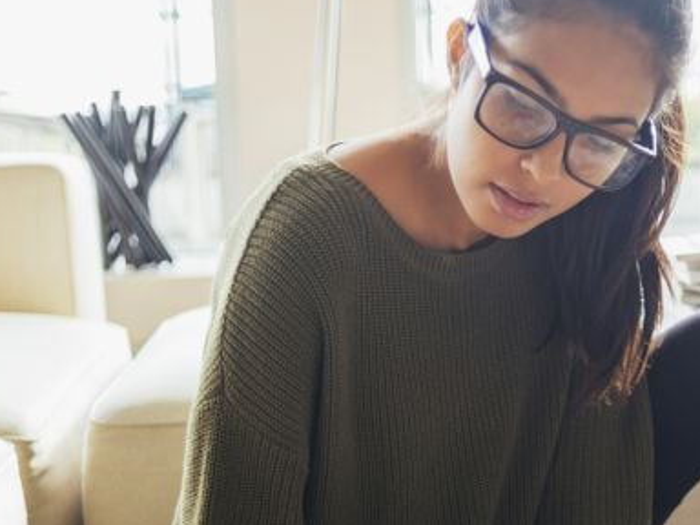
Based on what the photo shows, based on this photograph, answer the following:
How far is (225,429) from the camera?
3.50ft

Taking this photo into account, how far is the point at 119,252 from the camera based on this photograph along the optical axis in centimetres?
316

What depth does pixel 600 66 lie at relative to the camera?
1029mm

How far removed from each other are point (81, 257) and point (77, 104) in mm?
1330

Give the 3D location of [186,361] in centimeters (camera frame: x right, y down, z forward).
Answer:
(-18, 11, 175)

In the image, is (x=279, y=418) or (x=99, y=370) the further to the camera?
(x=99, y=370)

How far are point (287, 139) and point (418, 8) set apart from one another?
413mm

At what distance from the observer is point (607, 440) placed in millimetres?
1259

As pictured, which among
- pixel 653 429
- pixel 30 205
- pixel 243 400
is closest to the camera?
pixel 243 400

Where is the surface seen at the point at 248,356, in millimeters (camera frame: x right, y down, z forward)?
(-69, 66, 1079)

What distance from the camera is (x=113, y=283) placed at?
10.1 ft

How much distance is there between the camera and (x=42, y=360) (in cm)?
185

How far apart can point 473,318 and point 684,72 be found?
0.27 metres

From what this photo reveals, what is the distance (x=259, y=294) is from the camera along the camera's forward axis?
110cm

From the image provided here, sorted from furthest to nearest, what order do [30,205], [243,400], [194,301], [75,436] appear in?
1. [194,301]
2. [30,205]
3. [75,436]
4. [243,400]

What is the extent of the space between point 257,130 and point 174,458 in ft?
5.80

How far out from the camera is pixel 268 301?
110 centimetres

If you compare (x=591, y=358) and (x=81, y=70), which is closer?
(x=591, y=358)

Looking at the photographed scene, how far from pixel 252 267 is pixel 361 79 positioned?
84.1 inches

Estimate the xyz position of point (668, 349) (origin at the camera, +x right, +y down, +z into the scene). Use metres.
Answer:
(0.28, 0.08, 1.31)

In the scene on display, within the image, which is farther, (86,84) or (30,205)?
(86,84)

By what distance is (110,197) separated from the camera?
10.1 ft

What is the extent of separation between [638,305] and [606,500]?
0.55ft
